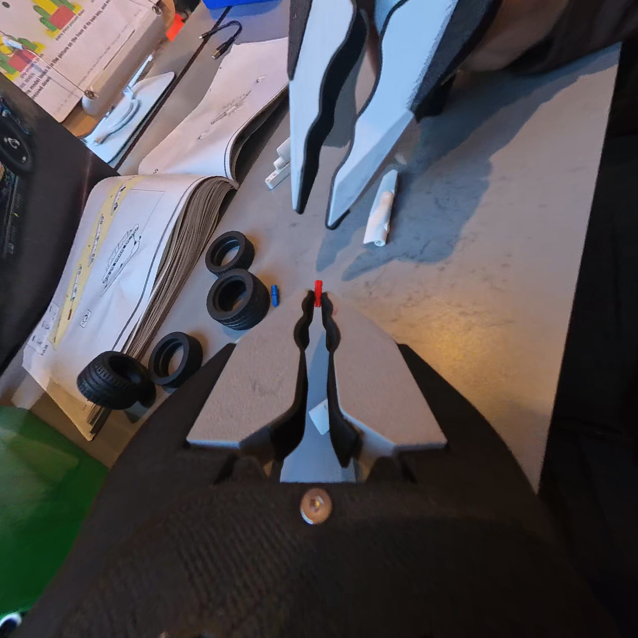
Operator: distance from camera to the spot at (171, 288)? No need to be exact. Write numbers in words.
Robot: twenty-four centimetres
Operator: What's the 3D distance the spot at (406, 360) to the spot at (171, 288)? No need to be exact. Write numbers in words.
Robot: twenty-three centimetres
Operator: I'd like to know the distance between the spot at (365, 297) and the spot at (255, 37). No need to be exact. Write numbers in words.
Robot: fifty-one centimetres
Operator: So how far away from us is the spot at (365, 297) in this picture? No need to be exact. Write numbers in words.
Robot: eighteen centimetres
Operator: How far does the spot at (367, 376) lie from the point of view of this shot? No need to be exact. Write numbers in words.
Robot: eight centimetres
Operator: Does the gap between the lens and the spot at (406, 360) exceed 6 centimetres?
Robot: yes
